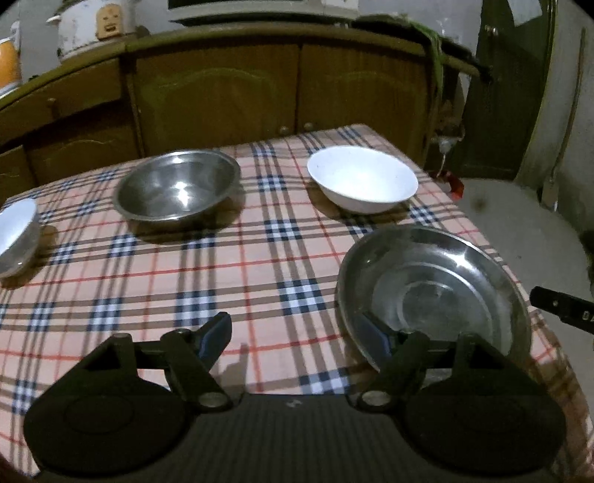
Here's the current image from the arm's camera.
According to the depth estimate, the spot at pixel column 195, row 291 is 10.0 inches from the camera.
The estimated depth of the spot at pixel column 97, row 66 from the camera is 14.7 inches.
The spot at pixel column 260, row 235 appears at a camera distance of 12.5 inches.
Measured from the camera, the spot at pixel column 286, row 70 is 19.9 inches away.
